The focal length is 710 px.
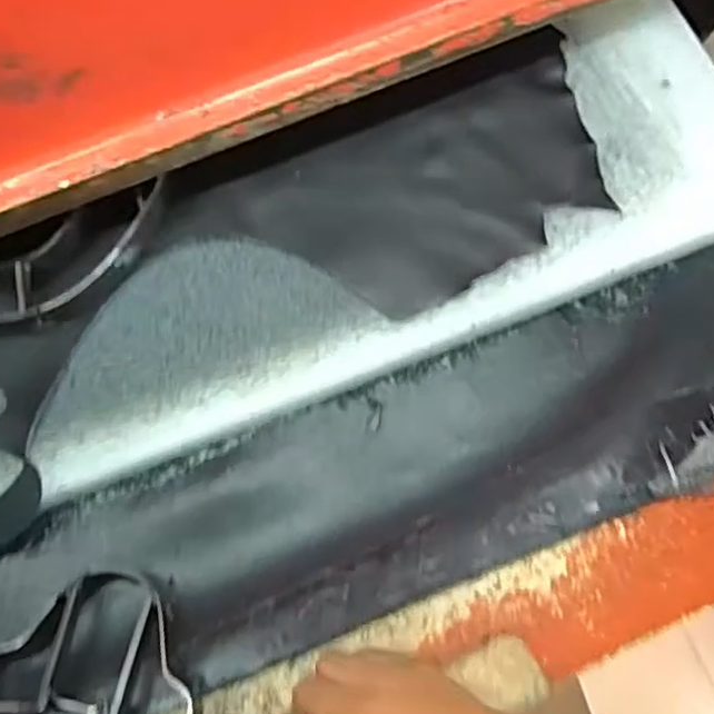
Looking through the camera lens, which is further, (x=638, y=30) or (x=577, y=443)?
(x=638, y=30)

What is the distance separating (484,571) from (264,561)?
140mm

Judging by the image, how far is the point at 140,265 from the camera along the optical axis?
0.482 metres

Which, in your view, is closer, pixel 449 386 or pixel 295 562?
pixel 295 562

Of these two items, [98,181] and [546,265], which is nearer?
[98,181]

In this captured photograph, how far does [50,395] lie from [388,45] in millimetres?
307

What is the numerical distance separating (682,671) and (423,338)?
4.061 ft

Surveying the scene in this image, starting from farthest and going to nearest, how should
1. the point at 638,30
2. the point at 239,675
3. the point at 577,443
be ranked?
the point at 638,30
the point at 577,443
the point at 239,675

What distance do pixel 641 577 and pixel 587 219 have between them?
238 mm

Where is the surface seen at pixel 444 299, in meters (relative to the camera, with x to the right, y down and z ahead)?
(0.058, -0.038, 0.477)

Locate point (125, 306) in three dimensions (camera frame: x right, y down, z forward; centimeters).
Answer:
(-15.8, -3.4, 47.4)

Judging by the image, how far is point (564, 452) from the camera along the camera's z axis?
0.475 m

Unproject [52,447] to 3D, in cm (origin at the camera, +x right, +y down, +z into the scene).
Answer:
(-19.1, 5.7, 43.3)

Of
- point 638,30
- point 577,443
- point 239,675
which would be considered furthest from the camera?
point 638,30

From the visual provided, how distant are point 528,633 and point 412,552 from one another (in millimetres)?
86

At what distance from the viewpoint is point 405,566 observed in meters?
0.439

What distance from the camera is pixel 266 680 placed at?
16.52 inches

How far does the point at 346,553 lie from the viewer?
44.9cm

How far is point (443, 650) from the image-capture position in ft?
1.411

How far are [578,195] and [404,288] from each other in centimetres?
14.0

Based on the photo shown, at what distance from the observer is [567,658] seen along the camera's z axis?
0.434 m

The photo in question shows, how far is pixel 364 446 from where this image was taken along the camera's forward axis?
483 mm

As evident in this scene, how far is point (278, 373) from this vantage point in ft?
1.501
